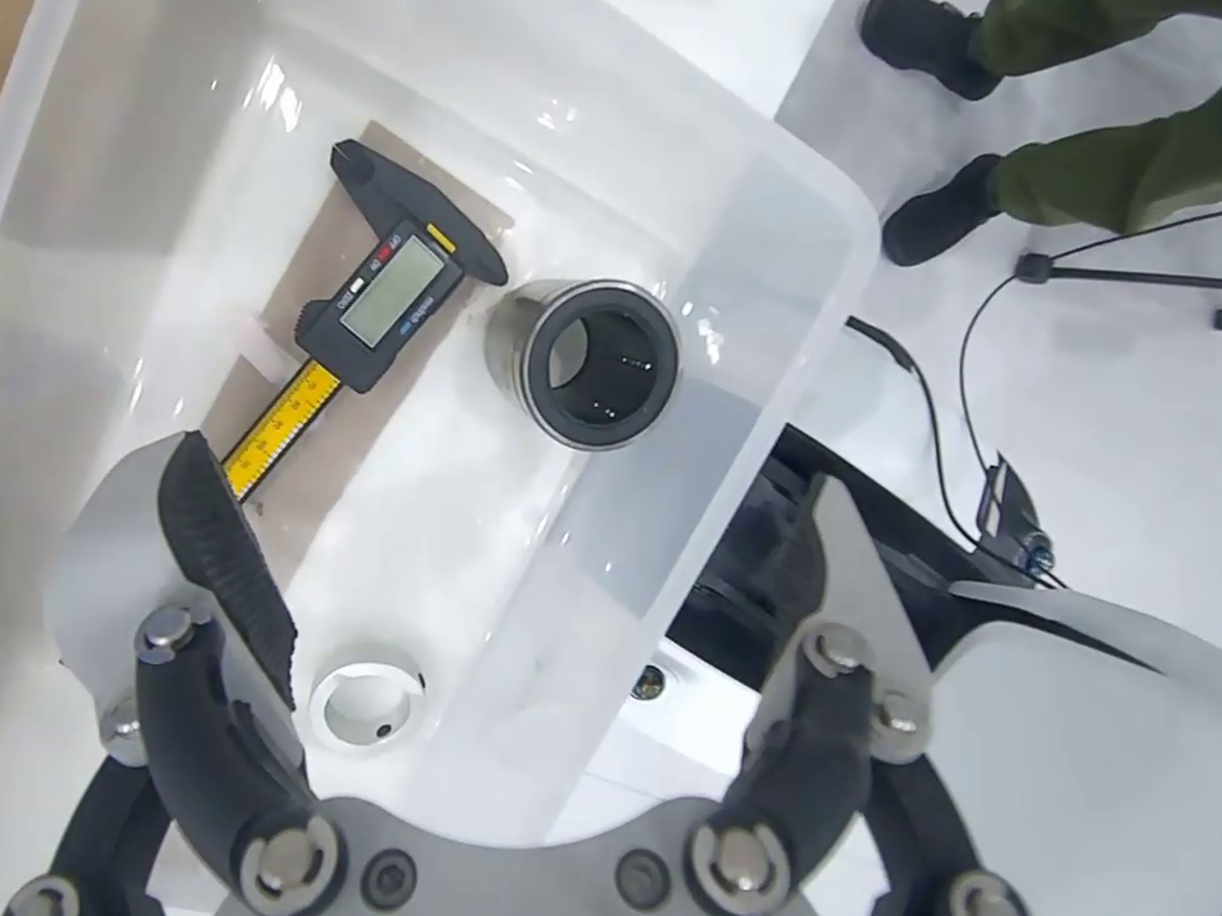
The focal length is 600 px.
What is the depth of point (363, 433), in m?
0.238
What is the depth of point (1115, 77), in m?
1.052
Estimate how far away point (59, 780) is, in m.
0.250
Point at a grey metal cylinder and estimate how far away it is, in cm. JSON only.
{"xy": [587, 355], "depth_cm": 24.7}
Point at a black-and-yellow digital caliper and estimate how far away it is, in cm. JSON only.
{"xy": [426, 248], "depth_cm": 20.9}
